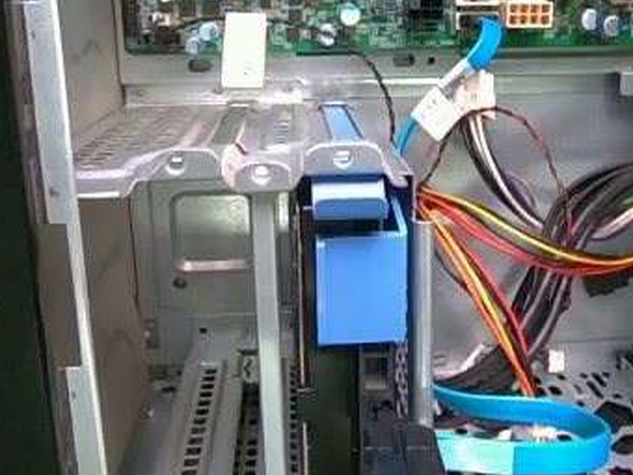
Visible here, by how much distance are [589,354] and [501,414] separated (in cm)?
14.0

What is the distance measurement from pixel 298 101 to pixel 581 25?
4.70 inches

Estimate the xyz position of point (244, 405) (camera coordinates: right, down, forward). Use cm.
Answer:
(-2.8, 6.5, 29.8)

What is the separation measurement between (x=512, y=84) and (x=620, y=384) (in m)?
0.14

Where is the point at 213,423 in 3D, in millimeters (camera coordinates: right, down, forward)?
(-38, 69, 283)

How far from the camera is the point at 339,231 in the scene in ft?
0.55

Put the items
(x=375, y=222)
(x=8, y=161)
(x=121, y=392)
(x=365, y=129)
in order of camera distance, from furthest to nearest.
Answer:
(x=365, y=129)
(x=121, y=392)
(x=375, y=222)
(x=8, y=161)

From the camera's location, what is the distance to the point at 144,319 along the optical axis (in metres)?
0.34

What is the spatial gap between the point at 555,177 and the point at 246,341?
15.6cm

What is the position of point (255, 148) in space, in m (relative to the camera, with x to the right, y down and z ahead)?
(-0.014, -0.021, 0.174)

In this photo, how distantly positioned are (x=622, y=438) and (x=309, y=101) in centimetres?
18.6

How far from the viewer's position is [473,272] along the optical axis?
26.6 cm

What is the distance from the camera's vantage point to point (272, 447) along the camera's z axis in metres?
0.19

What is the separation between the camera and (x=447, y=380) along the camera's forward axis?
277mm

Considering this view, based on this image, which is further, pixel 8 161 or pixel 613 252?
pixel 613 252

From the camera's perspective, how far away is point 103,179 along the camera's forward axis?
169 millimetres

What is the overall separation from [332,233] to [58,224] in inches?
2.30

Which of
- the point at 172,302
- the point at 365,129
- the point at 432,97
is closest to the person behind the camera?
the point at 432,97

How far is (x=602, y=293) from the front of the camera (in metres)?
0.34

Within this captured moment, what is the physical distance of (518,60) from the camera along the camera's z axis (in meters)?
0.30

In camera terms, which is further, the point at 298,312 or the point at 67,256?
the point at 298,312

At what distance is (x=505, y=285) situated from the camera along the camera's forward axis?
1.113ft

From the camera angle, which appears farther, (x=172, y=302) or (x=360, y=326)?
(x=172, y=302)
